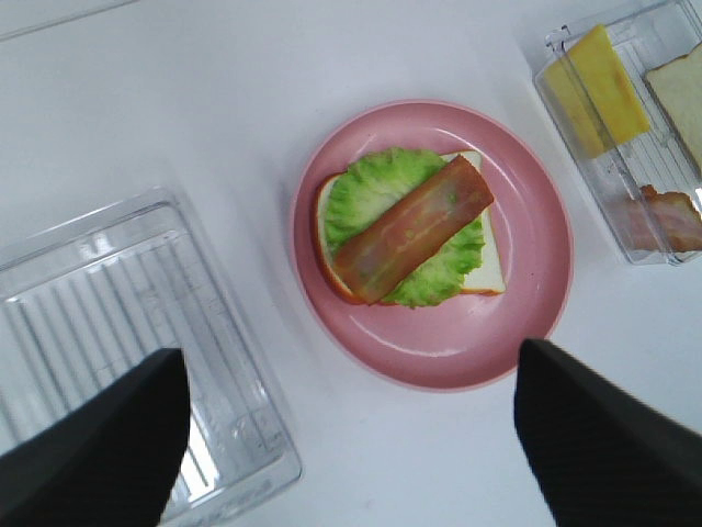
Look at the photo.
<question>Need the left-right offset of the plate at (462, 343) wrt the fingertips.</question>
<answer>right: 8.6 cm</answer>
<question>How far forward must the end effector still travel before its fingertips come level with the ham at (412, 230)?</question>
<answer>around 25.0 cm</answer>
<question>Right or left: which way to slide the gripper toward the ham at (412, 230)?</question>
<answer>right</answer>
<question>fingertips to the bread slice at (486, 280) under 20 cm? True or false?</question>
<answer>false</answer>
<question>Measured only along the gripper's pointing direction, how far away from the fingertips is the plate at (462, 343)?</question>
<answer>around 24.2 cm</answer>
